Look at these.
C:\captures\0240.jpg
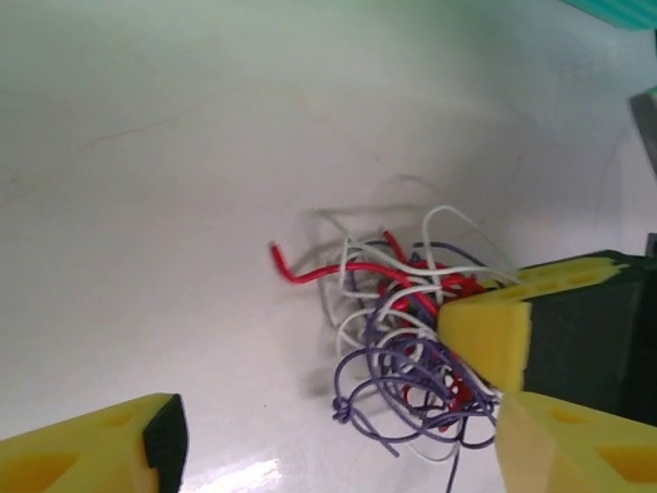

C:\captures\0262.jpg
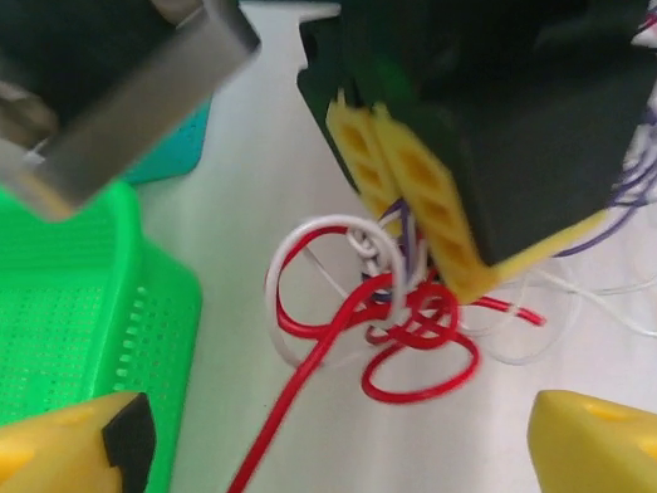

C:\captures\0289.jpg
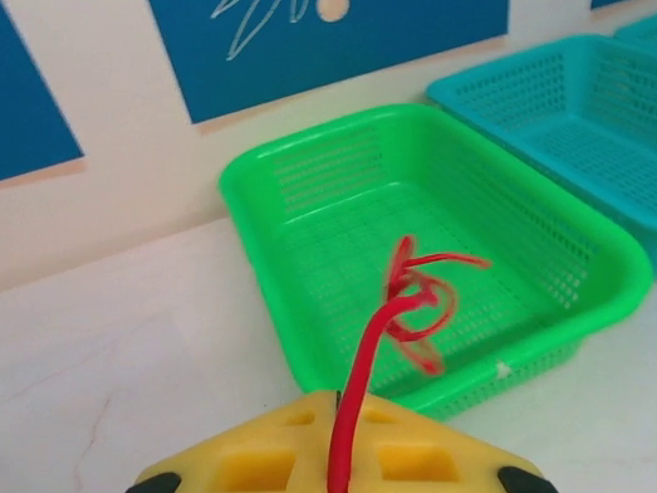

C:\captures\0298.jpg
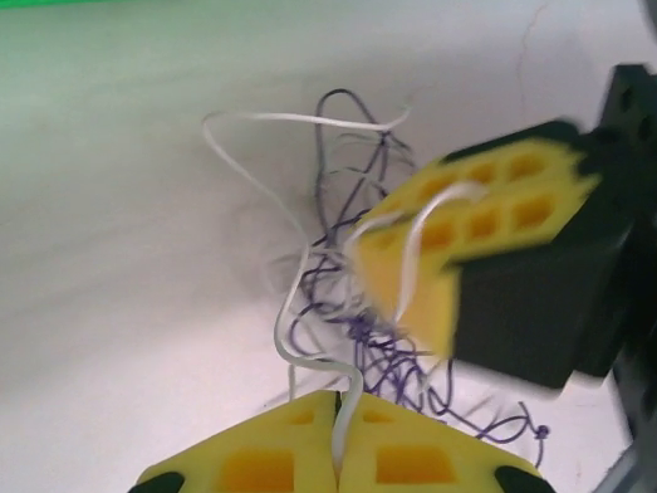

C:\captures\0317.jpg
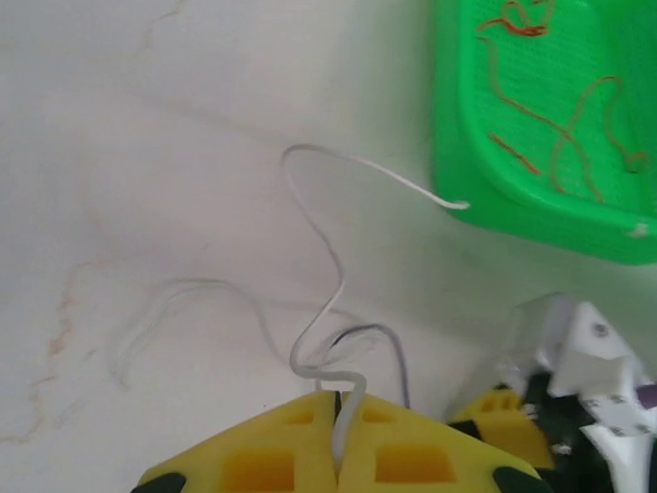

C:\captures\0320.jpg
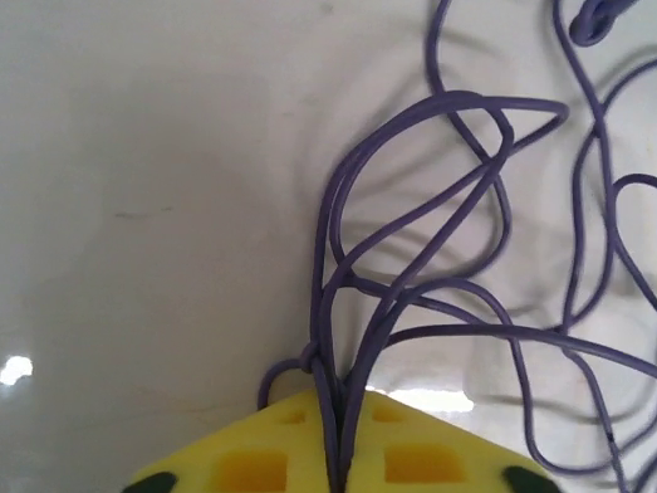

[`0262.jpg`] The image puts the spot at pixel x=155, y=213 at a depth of 39.0 cm.
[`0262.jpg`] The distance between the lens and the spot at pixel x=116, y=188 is 26.5 cm.
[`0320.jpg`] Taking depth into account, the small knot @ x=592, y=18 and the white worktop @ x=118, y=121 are 9.1 cm apart.
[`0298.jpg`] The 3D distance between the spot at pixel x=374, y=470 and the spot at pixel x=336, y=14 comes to 27.0 cm.
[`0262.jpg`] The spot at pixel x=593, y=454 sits 7.4 cm from the camera.
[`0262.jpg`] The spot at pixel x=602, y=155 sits 9.9 cm from the camera.
